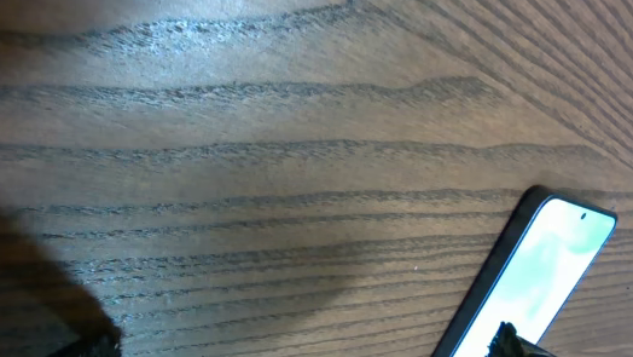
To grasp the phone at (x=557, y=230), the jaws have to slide right.
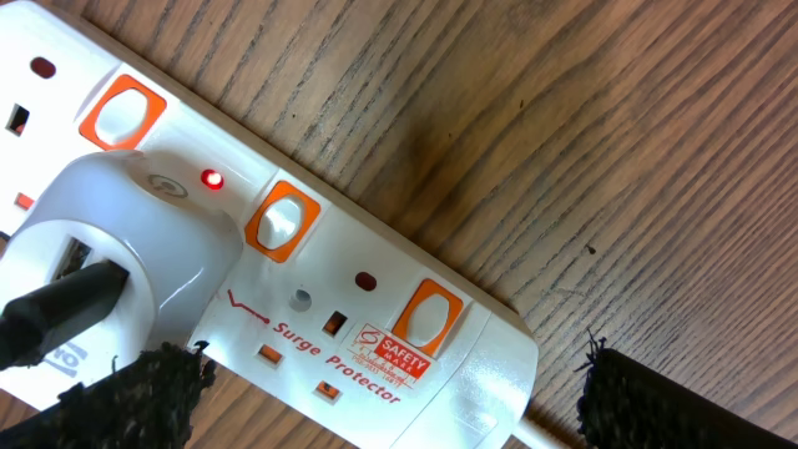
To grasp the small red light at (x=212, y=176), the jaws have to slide left.
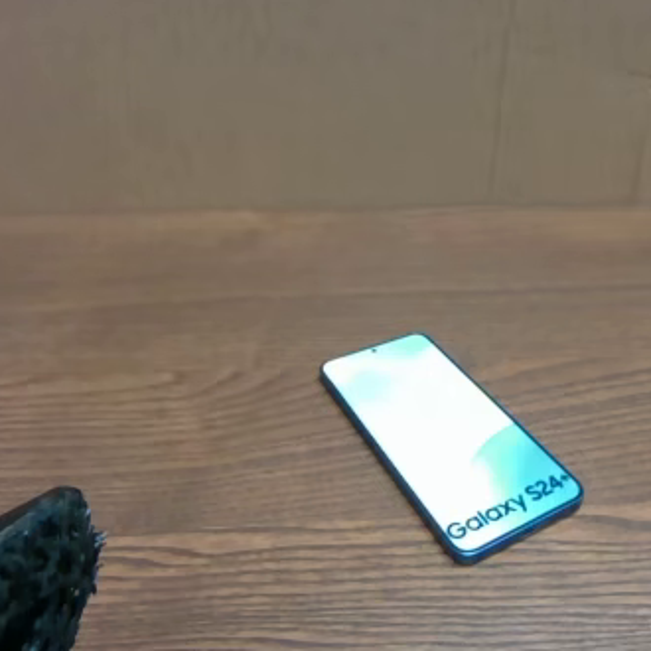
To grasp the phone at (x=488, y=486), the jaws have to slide right.
